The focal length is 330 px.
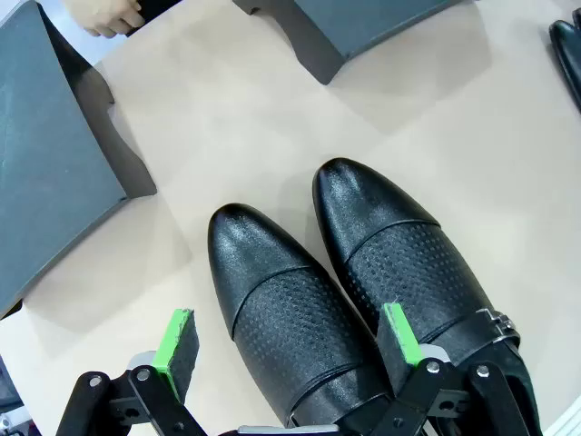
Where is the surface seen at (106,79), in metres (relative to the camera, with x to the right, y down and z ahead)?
(-0.187, -0.154, 0.290)

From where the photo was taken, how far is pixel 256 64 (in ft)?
0.891

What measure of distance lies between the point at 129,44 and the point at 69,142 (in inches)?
6.94

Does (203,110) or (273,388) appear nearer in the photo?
(273,388)

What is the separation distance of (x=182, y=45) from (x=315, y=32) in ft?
0.501

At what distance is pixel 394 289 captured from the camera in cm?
17.8

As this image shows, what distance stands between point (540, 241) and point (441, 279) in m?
0.171

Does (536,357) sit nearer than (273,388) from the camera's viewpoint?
No

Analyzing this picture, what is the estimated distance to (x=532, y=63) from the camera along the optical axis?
0.272m

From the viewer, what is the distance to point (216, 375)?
245mm

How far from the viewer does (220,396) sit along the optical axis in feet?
0.794

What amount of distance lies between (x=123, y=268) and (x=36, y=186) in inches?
4.09

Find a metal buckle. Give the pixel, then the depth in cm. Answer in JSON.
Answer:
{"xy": [496, 323], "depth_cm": 14.9}

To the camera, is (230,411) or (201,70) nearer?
(230,411)

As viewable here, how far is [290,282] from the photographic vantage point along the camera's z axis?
191 mm

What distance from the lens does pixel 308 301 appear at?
18.4 cm

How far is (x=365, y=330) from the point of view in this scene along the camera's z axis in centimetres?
18.3

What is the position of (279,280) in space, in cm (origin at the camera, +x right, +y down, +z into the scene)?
(-0.3, 3.3, 19.3)
